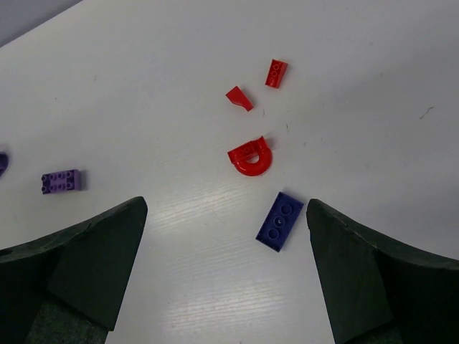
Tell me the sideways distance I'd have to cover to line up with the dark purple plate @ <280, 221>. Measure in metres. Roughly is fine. 0.06 m to the right or so.
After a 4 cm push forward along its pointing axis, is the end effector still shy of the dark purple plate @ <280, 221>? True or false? True
